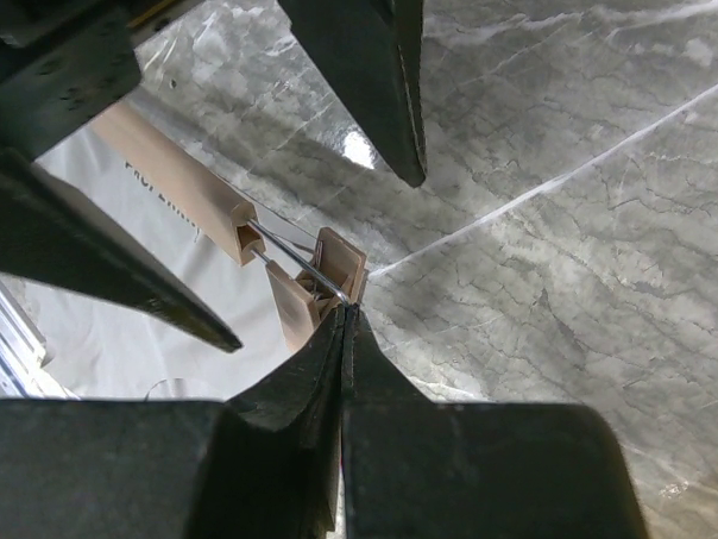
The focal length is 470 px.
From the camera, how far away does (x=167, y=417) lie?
34 mm

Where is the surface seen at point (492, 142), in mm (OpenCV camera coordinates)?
(50, -47, 172)

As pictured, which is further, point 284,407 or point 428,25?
point 428,25

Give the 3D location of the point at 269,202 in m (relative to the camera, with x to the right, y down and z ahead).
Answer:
(-0.044, -0.033, 0.231)

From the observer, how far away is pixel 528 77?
0.529ft

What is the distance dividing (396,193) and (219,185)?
0.072 metres

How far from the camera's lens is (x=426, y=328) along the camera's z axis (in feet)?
0.668

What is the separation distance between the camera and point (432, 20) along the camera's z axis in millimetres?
173

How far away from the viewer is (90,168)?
0.296 metres

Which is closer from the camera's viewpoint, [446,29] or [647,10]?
[647,10]

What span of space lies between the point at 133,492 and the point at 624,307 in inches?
6.72

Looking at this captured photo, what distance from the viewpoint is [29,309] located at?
0.381 m

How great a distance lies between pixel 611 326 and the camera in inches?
6.55

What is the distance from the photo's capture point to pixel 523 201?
17.2 cm

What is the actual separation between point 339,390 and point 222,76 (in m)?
0.193

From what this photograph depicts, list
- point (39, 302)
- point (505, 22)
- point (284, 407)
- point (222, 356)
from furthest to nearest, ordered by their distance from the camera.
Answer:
point (39, 302)
point (222, 356)
point (505, 22)
point (284, 407)

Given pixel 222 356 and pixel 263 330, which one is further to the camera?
pixel 222 356

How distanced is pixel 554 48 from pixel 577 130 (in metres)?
0.029

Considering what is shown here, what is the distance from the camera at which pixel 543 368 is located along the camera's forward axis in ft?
0.597

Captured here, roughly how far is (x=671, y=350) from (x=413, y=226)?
0.338 ft

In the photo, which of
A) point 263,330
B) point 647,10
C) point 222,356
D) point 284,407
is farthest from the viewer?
point 222,356

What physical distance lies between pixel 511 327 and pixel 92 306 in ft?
0.951

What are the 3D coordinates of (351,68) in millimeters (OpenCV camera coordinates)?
(-2, -62, 144)
